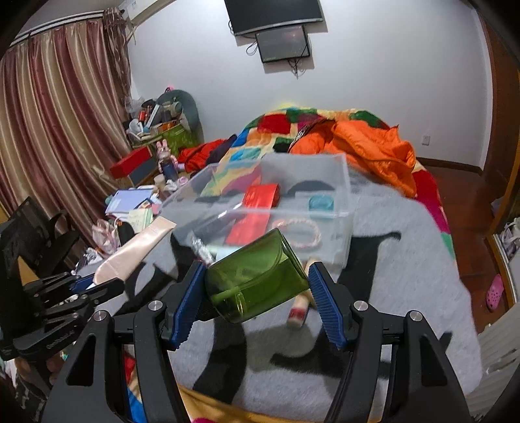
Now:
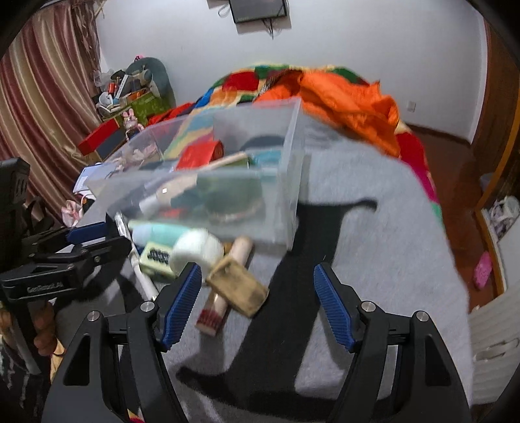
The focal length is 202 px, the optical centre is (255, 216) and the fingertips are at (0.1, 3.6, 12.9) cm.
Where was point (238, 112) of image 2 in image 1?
[285, 159]
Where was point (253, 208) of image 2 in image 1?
[316, 239]
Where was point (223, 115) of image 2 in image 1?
[272, 161]
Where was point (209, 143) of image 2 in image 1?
[267, 185]
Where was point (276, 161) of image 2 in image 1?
[326, 204]
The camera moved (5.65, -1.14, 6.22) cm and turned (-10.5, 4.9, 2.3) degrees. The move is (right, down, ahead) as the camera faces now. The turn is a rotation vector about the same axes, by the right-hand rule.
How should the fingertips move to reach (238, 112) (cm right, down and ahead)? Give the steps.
Match in image 1: (285, 159)
Lens distortion: too large to triangulate
Depth by eye ~ 24.0 cm
Right of the camera ~ -2.4 cm
Down from the camera ~ -13.7 cm
From the fingertips = (right, down, depth) - fingertips = (-2.4, -13.7, 24.0) - (0.1, 3.6, 12.9) = (-2.5, -17.3, 11.1) cm
If I closed now, would that point be between the fingertips? no
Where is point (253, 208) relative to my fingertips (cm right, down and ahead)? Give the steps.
Match in image 1: (316, 239)
Lens distortion: too large to triangulate
Depth by eye ~ 14.1 cm
Right of the camera = (x - centre x) * depth / focal length = (253 - 255) * 14.1 / 202 = -0.1 cm
Down from the camera = (y - centre y) * depth / focal length = (208 - 216) * 14.1 / 202 = -0.6 cm
From the fingertips = (right, down, depth) - fingertips = (-0.1, -0.6, 14.1) - (0.1, 3.6, 12.9) = (-0.2, -4.2, 1.2) cm
If I closed now, would that point be between the fingertips? no
